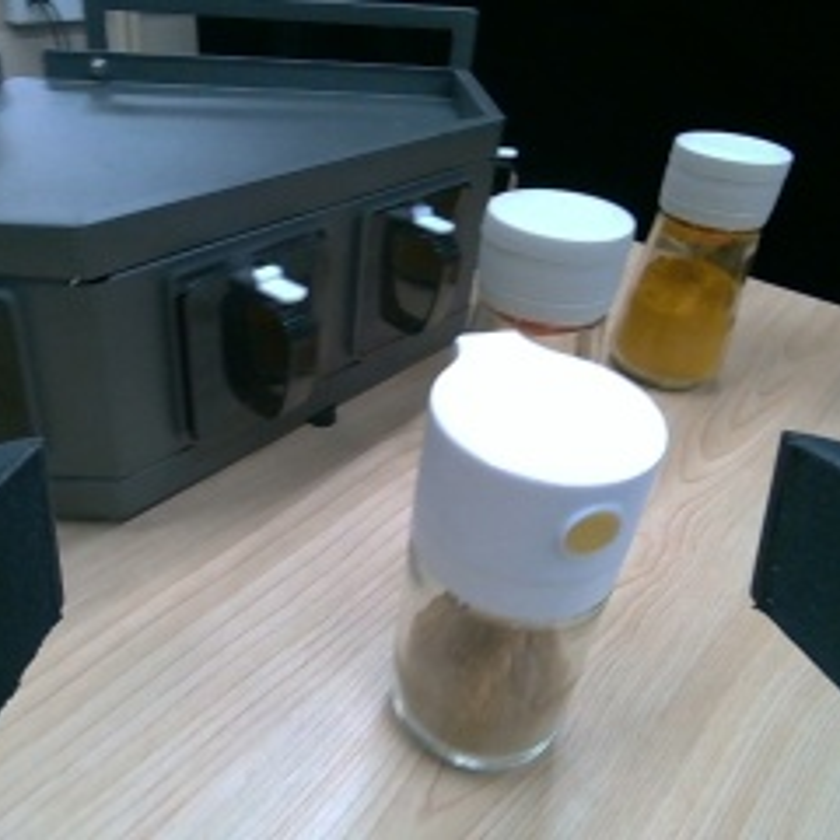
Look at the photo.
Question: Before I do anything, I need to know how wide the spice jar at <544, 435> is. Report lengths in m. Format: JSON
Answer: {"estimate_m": 0.055}

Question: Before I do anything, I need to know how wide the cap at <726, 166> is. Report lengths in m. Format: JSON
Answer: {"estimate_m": 0.054}

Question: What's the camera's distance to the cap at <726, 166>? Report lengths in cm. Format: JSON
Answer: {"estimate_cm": 38.1}

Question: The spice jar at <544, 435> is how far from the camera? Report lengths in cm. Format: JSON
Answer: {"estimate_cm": 18.6}

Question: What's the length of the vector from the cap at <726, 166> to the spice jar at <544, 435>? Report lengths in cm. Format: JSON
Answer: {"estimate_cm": 27.8}

